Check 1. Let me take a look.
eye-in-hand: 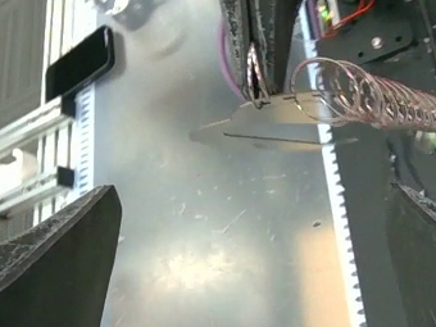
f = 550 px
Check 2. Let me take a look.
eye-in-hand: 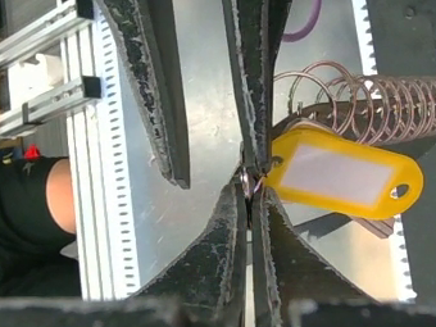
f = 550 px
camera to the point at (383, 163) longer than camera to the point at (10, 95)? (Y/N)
N.
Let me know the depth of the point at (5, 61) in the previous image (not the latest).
That's 2.696 m.
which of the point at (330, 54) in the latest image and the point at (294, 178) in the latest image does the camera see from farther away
The point at (330, 54) in the latest image is the farther one.
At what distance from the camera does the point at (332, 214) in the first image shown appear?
0.523 m or so.
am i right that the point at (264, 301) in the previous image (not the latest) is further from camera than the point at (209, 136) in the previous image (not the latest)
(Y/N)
N.
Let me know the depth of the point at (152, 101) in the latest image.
Approximately 0.122 m.
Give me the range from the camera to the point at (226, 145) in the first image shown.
Roughly 0.628 m from the viewpoint.
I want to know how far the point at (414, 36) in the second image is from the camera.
Close to 0.437 m.
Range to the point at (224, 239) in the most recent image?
It's about 0.104 m away.
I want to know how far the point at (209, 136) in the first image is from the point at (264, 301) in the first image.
approx 0.201 m
